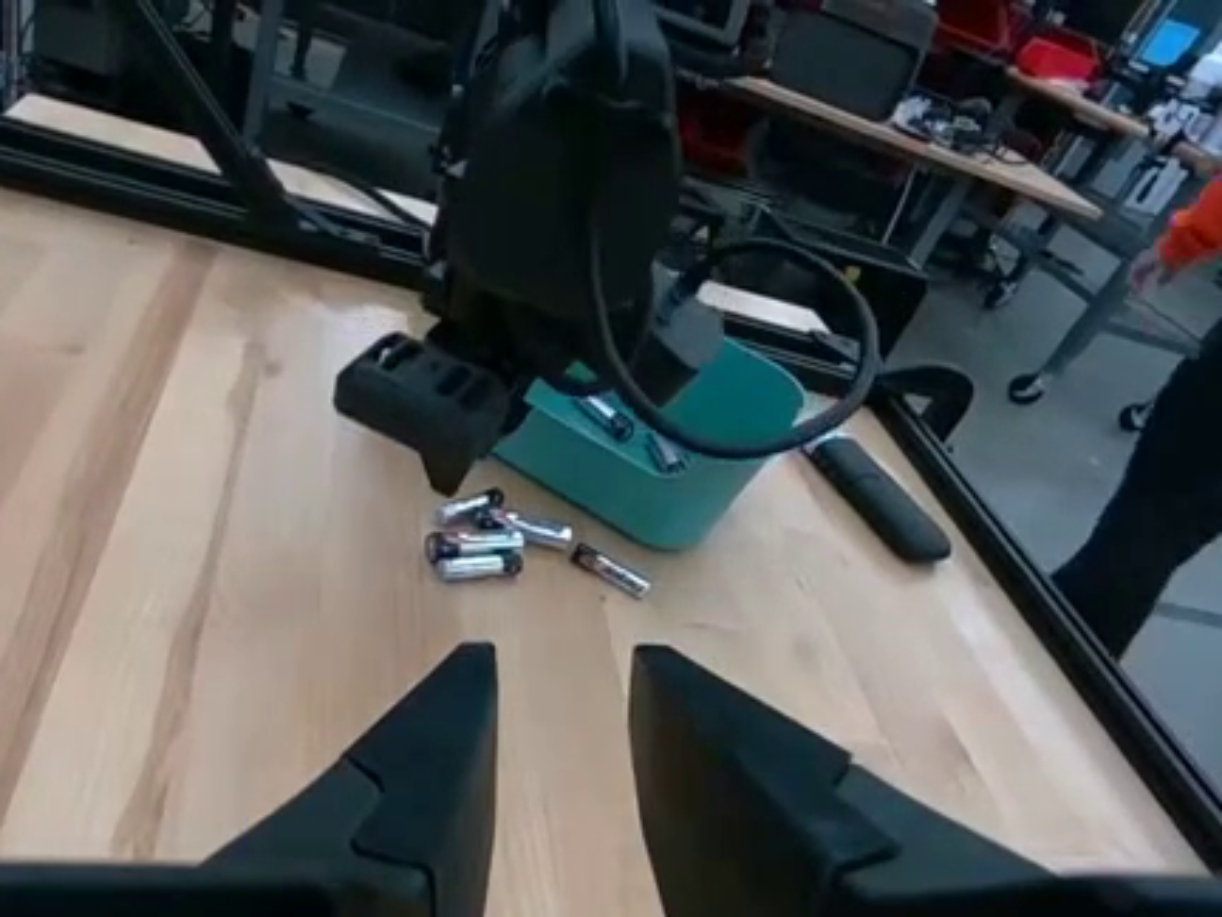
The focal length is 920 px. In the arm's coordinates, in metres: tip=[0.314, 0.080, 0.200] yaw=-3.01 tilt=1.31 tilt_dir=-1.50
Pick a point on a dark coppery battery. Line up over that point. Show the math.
Dark coppery battery: pixel (584, 556)
Going straight down, the gripper lands: below the image
Error right in the image: about 0.092 m
Error up in the image: about 0.294 m
Image right, in the arm's axes = (cos(yaw), sin(yaw)) = (cos(-3.01), sin(-3.01)) = (-0.991, -0.131)
Image up, in the arm's axes = (-sin(yaw), cos(yaw)) = (0.131, -0.991)
Move = error right * image right + error up * image up = 0.092 * (-0.991, -0.131) + 0.294 * (0.131, -0.991) = (-0.053, -0.303) m
Goal = tip + move = (0.314, 0.080) + (-0.053, -0.303) = (0.261, -0.223) m
Distance to move = sqrt((-0.053)^2 + (-0.303)^2) = 0.308 m
Lined up before the move (within 0.02 m)? 0.308 >= 0.02, so no
